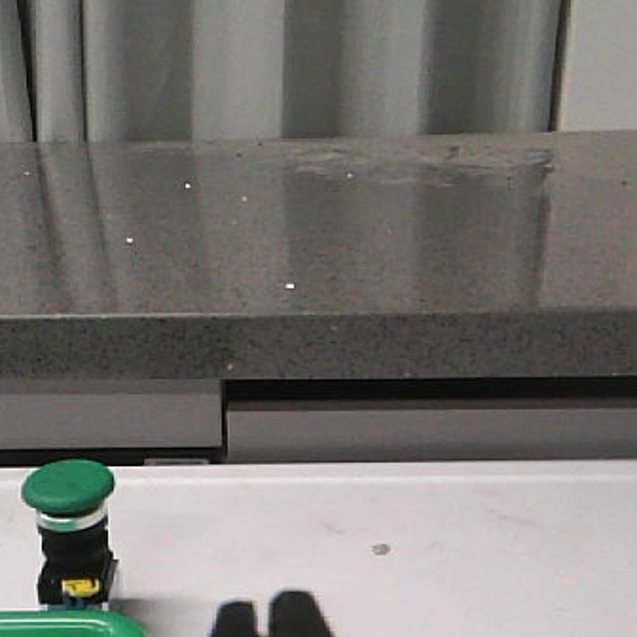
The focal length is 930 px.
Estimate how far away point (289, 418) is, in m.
0.558
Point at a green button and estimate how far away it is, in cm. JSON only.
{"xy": [71, 486], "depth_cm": 38.9}
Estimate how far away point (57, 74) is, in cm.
108.9
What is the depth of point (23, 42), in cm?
109.2
